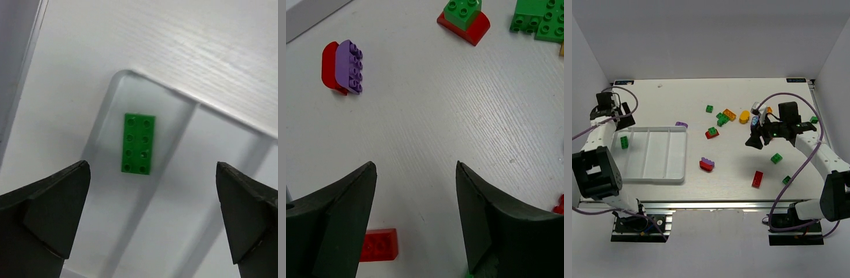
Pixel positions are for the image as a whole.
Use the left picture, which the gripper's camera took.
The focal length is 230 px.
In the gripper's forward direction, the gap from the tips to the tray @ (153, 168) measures 5.5cm.
